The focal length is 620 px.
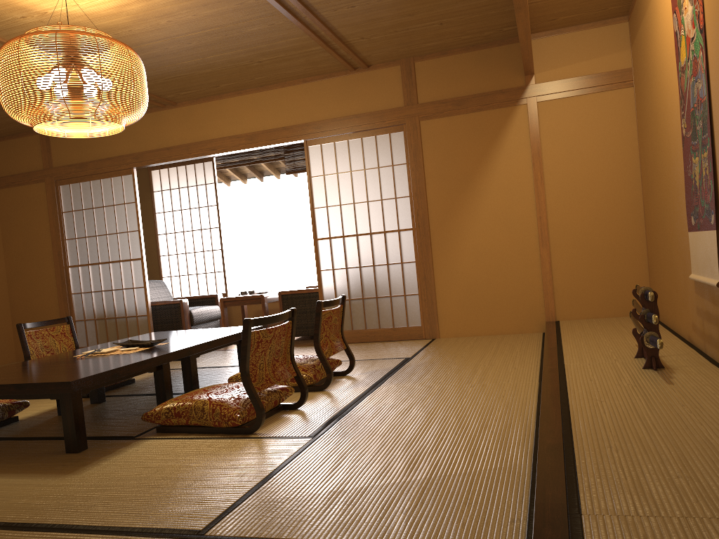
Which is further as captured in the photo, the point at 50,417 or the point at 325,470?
the point at 50,417

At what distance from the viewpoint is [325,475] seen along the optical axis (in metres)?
2.25

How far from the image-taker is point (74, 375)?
9.50ft

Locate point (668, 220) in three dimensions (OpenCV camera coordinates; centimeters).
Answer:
(201, -40, 405)

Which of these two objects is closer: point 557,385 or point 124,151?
point 557,385

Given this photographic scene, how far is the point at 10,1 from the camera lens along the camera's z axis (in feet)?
12.2

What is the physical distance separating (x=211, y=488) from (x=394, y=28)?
12.3ft

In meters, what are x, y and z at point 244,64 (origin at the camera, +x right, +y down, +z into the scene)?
(-0.97, -1.83, 5.25)

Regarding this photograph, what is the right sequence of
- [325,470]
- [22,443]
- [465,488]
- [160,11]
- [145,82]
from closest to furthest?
[465,488] → [325,470] → [22,443] → [145,82] → [160,11]

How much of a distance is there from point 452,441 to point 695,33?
2.22 m

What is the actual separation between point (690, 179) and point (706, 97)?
0.55m

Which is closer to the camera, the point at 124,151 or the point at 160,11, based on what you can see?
the point at 160,11

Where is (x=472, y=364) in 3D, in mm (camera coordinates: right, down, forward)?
(751, 551, 4151)

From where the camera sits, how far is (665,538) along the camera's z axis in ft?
4.47

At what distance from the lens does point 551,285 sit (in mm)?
5256

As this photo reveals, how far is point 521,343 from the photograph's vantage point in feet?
15.9

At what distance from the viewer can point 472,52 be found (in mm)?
5336

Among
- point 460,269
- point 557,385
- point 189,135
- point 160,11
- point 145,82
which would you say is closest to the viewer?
point 557,385

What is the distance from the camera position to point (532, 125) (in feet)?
17.1

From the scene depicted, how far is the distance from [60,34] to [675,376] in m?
3.50

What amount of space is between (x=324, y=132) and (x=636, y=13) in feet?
8.87

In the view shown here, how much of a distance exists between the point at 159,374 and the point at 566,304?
132 inches

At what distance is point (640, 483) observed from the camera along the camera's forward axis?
5.52 feet
